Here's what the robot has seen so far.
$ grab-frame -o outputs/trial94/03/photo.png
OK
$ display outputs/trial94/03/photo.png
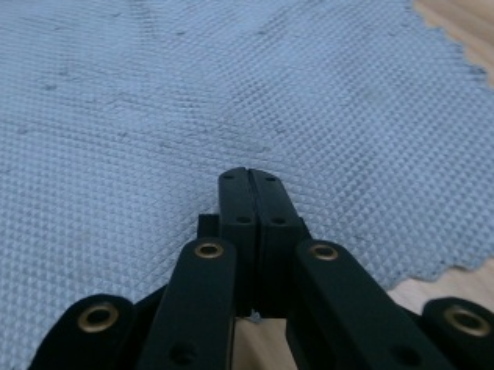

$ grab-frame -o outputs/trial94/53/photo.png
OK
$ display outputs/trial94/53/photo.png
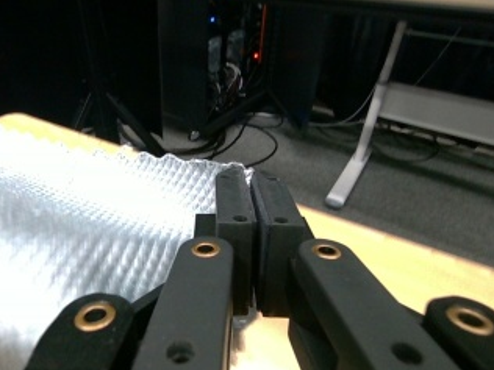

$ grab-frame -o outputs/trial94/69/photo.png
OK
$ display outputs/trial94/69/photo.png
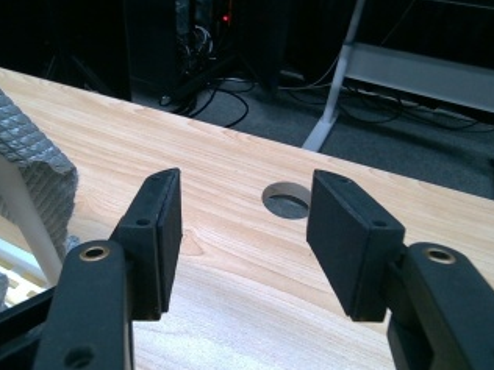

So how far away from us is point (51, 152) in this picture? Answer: Maybe 10.0 centimeters.
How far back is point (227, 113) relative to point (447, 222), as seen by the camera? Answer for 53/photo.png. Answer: By about 36.5 centimeters.
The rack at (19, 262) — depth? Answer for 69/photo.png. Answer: 21.9 centimeters.
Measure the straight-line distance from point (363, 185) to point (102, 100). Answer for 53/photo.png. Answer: Somewhere around 113.9 centimeters.
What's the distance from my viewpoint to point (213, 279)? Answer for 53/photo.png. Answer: I'd estimate 6.3 centimeters.
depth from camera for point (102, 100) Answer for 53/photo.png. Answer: Roughly 136.1 centimeters.
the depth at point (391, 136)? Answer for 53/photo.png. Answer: Looks like 178.9 centimeters.
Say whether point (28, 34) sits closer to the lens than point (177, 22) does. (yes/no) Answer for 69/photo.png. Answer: Yes
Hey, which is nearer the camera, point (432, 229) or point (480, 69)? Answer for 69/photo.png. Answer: It looks like point (432, 229) is nearer.
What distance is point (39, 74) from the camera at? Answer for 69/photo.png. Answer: Approximately 133.0 centimeters.
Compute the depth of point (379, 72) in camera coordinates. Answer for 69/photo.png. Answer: Estimated at 139.7 centimeters.
